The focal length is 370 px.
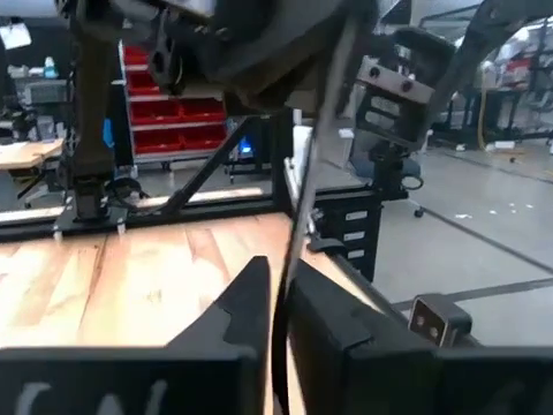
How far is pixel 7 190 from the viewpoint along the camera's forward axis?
2.077 metres

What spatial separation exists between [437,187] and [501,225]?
1.075m

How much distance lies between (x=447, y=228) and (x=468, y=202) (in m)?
0.790

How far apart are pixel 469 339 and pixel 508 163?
18.231ft

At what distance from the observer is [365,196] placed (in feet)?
2.649

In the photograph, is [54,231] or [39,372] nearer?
[39,372]

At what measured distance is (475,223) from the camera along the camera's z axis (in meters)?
3.154

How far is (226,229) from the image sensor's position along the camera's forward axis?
0.675 m

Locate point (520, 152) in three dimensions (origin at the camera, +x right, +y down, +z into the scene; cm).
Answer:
(334.0, -75.3, 541.4)

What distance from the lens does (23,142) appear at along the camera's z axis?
209.1 cm

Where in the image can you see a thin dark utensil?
(309, 173)

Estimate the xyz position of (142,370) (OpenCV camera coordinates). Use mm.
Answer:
(-13, 16, 34)

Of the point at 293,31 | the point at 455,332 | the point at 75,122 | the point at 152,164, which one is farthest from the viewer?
the point at 152,164

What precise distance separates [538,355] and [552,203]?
171.84 inches

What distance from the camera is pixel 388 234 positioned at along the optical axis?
2896 millimetres

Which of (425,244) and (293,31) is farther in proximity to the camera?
(425,244)

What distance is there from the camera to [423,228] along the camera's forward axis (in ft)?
9.962

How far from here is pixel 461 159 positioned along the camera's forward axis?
5.232 m
